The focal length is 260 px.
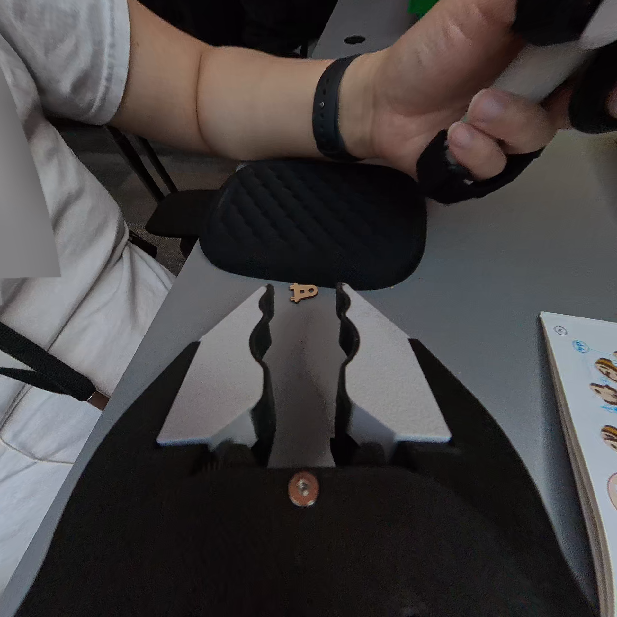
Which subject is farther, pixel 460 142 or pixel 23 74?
pixel 23 74

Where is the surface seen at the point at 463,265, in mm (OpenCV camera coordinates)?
(115, -32, 192)

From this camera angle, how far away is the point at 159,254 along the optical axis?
1213 millimetres

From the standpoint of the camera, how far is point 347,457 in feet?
0.47

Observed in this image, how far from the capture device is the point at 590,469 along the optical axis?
119 mm

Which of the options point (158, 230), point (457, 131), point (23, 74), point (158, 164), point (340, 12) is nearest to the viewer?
point (457, 131)

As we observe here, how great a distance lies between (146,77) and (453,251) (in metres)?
0.30

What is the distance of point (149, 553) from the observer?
0.04 m

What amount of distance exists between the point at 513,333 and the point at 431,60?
0.526 ft

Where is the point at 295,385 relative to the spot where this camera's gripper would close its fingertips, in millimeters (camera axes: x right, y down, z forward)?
(-7, 62, 10)

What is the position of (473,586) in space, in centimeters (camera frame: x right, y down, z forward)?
(2.5, 4.2, 3.9)

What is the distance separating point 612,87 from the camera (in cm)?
10.0

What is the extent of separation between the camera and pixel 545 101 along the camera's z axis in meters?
0.12

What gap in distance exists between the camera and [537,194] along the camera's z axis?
217mm

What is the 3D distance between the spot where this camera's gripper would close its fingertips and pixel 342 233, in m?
0.07

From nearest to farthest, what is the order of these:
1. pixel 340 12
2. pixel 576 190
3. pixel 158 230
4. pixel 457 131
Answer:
pixel 457 131, pixel 576 190, pixel 158 230, pixel 340 12

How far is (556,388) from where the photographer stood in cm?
14.6

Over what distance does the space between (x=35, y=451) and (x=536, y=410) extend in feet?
0.99

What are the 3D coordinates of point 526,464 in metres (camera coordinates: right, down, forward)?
(0.111, 0.079, 0.132)

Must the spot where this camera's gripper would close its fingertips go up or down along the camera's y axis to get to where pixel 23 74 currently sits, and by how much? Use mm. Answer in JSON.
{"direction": "up", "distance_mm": 147}

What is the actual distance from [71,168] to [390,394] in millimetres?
288

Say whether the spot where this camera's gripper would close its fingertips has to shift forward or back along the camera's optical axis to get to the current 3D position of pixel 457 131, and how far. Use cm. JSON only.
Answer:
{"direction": "back", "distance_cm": 2.3}

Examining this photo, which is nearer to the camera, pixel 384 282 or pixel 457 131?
pixel 457 131

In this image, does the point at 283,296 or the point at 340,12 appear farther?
the point at 340,12

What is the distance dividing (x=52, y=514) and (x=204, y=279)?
0.534ft

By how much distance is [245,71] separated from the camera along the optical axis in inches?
8.89

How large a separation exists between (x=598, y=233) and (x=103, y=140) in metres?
2.48
